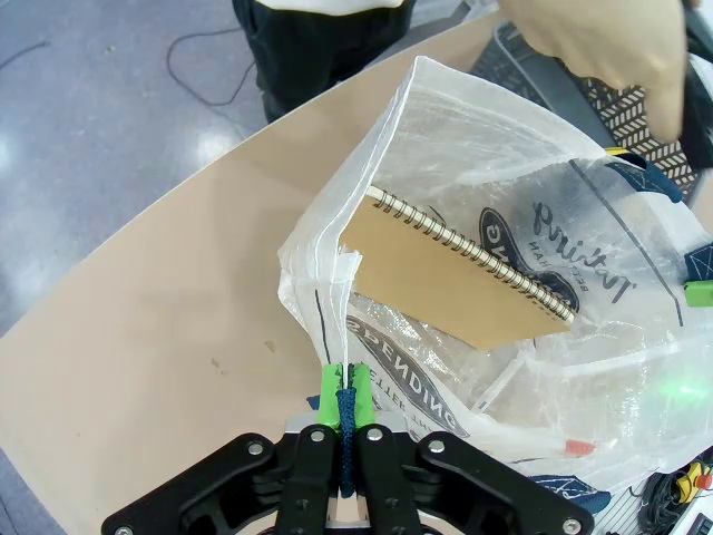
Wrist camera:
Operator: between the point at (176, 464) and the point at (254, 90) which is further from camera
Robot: point at (254, 90)
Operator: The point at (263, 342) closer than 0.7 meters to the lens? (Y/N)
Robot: Y.
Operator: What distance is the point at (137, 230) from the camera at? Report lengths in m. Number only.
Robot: 0.375
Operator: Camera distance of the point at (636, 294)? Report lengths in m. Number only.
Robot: 0.258
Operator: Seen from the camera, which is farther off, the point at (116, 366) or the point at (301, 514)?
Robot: point at (116, 366)
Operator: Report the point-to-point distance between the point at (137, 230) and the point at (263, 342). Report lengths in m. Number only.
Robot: 0.176
